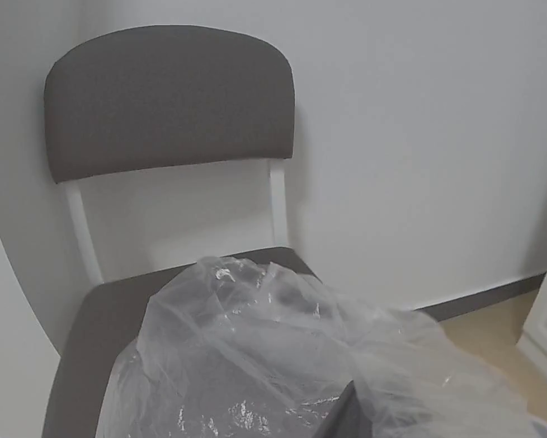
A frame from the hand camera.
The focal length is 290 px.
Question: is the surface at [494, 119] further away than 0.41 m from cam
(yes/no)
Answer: Yes.

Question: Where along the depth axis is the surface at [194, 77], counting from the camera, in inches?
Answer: 16.1 in.

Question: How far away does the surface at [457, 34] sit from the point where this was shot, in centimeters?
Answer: 48.2 cm.

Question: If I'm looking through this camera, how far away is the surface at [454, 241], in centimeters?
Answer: 71.2 cm.

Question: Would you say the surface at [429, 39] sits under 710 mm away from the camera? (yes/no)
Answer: Yes.

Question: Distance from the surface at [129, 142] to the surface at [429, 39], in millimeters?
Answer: 588 mm.

